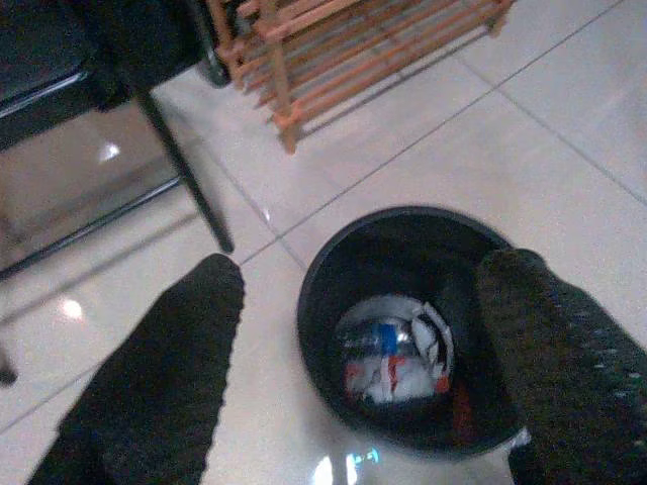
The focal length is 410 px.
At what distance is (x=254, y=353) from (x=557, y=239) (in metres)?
0.543

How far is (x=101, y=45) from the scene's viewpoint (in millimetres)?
406

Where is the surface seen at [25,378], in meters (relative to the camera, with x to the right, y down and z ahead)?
(-0.463, 0.211, 0.628)

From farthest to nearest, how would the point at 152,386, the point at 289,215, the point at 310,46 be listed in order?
the point at 310,46 > the point at 289,215 > the point at 152,386

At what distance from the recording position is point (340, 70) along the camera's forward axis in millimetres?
835

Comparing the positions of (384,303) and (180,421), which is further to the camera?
(384,303)

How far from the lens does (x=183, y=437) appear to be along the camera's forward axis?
0.066 meters

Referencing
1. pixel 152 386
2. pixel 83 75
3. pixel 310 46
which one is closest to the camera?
pixel 152 386

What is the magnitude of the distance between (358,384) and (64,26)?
554 millimetres

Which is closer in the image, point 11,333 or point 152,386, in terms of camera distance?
point 152,386

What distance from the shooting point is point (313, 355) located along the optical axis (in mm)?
424

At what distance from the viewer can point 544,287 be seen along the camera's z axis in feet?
0.253

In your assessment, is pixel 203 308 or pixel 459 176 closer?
pixel 203 308

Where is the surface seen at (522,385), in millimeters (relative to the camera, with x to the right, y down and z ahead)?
(38, 28, 79)

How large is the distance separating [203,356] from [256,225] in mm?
657

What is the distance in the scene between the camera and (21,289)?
0.685 metres

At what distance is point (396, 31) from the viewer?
84.0cm

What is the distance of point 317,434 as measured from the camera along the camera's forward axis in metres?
0.589

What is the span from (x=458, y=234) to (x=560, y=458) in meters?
0.398

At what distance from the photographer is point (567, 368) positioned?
0.067m

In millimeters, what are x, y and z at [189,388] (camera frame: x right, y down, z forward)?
(-23, 25, 69)

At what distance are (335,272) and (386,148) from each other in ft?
1.263

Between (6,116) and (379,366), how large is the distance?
526 millimetres
